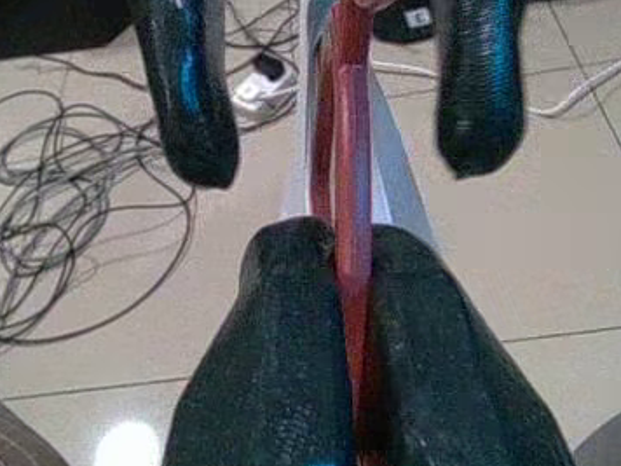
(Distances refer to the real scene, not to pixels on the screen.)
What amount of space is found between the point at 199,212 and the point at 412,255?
3.897 ft

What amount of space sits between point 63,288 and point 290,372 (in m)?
1.192

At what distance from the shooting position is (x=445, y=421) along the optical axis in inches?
2.45

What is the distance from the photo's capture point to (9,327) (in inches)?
44.87

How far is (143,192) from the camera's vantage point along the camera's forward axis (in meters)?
1.290

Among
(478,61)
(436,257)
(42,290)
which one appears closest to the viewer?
(436,257)

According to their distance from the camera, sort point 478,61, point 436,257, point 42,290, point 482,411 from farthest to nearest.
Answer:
point 42,290, point 478,61, point 436,257, point 482,411

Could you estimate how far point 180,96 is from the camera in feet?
0.380

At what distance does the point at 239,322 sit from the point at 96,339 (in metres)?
1.105

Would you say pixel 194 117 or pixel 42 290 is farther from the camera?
pixel 42 290

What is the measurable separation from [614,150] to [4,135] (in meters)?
1.188

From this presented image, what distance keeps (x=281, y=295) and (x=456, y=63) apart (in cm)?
5.5

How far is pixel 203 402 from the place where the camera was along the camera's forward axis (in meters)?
0.066

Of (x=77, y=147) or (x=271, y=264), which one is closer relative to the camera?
(x=271, y=264)

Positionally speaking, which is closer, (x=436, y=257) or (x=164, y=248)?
(x=436, y=257)

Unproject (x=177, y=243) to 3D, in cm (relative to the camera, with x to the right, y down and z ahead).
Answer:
(-23.4, 1.9, 121.2)

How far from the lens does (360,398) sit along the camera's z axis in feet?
0.254

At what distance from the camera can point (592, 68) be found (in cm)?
134.9

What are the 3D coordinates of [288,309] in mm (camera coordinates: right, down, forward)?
(-2, 8, 72)

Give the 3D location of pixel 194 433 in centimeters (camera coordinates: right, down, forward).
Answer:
(-1.1, 1.8, 6.4)

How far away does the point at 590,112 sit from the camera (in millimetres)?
1284

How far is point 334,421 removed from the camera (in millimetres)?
61

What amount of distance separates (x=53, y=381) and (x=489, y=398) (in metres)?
1.114
